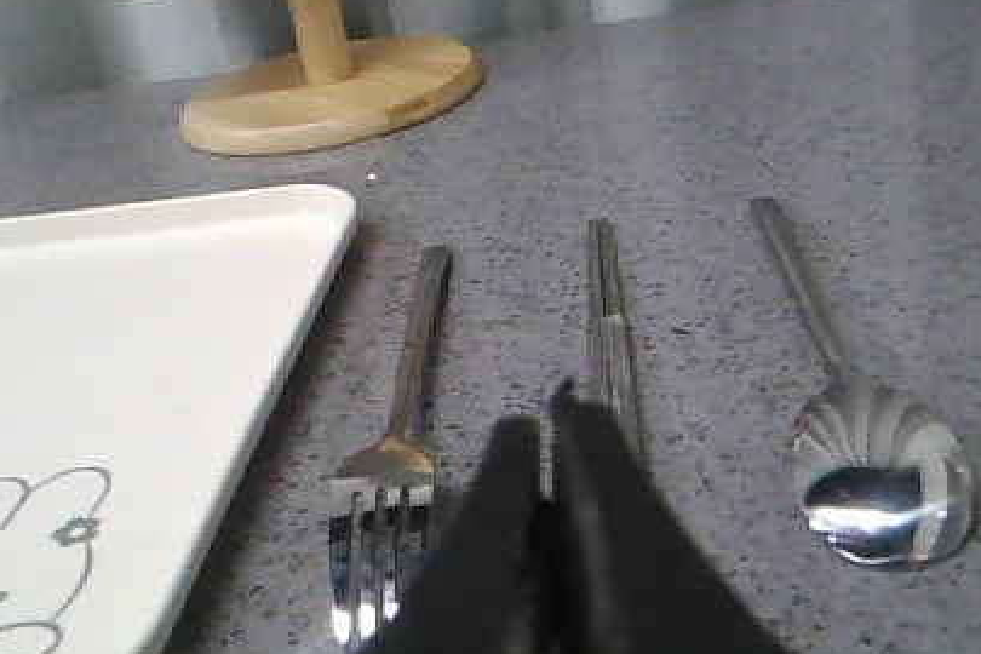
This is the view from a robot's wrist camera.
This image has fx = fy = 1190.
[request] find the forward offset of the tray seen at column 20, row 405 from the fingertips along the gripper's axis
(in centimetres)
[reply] About 20.8 cm.
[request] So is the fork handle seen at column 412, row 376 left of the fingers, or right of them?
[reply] Left.
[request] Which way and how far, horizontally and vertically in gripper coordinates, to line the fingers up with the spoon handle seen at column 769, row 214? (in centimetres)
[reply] Right: 7.4 cm and down: 8.2 cm.
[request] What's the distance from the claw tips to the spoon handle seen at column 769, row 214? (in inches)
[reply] About 11.6 in.
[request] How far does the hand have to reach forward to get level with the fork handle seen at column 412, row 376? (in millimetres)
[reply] About 195 mm.
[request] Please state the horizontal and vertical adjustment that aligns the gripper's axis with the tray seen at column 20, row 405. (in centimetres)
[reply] Left: 15.5 cm and down: 11.8 cm.
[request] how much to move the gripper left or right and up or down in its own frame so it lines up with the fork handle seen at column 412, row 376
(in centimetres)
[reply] Left: 3.8 cm and down: 10.0 cm.
